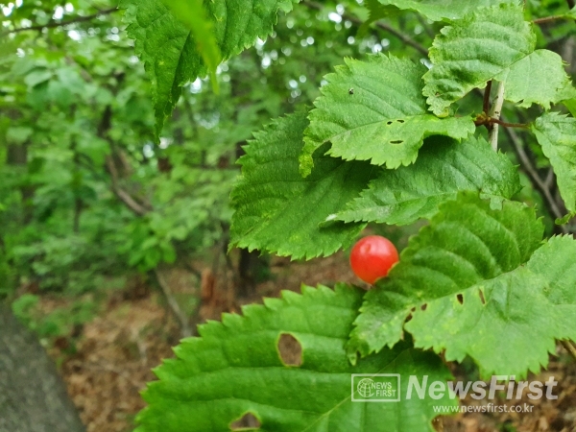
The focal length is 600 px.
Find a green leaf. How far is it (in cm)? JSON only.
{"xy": [446, 263], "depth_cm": 10.9}
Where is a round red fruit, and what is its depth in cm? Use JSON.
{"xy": [372, 257], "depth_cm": 11.5}
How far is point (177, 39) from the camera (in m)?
0.113
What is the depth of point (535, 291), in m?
0.109
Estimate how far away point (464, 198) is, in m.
0.108
